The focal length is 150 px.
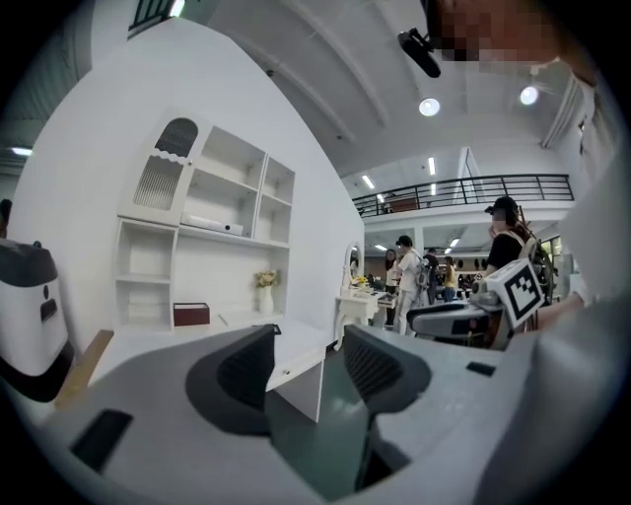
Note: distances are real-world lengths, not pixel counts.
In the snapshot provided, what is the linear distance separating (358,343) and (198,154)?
98.4 centimetres

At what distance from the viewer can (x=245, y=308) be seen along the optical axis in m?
1.01

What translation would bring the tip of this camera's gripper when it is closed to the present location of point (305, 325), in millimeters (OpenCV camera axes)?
(-73, 427, 779)

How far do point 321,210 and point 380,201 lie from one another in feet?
12.32

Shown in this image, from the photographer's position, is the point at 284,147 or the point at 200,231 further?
the point at 284,147

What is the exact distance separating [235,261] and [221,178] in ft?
1.85

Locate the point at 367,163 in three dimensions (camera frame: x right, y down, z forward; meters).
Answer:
(1.854, -3.137, 4.717)

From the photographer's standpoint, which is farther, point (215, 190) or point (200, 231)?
point (215, 190)

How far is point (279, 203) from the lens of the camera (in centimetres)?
105.4

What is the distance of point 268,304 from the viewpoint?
3.283 feet

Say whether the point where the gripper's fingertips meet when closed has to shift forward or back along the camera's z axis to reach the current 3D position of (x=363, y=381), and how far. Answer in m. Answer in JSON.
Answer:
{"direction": "back", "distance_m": 0.032}

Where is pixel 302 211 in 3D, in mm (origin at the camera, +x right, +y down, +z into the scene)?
(-132, -395, 1462)

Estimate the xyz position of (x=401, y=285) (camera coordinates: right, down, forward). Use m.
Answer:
(1.274, 0.513, 1.987)

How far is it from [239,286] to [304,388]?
82.8 centimetres

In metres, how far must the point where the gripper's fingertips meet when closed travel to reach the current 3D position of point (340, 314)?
1.96

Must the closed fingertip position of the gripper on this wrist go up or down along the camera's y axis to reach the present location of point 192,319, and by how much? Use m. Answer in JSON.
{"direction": "down", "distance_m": 0.319}

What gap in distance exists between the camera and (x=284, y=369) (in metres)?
0.53

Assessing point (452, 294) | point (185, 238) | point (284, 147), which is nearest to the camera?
point (185, 238)

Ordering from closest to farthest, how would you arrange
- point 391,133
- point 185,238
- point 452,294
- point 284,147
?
point 185,238, point 284,147, point 452,294, point 391,133

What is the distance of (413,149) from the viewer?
3.87 meters

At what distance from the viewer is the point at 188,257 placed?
29.66 inches

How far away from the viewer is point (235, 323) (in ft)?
2.50

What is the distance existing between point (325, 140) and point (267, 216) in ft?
16.27

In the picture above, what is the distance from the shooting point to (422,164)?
167.16 inches

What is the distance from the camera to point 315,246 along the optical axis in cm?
159.0

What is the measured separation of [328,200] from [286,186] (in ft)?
2.68

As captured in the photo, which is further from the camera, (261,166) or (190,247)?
(261,166)
